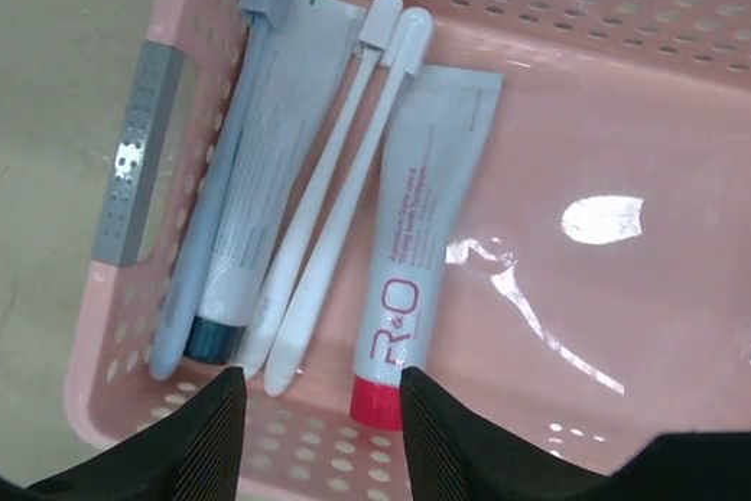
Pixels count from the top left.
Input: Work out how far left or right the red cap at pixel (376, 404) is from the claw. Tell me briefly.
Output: Measured left/right from the fingertips, the red cap at pixel (376, 404) sits 2.1 cm right.
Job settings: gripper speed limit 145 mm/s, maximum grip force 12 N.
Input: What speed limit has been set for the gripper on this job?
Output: 145 mm/s
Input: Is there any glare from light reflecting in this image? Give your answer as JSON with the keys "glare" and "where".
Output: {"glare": true, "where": "on the shiny bottom of the basket and on the grey handle"}
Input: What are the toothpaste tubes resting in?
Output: They are lying in a pink plastic basket with small holes in its sides.
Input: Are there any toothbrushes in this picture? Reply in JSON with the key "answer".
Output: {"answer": "yes"}
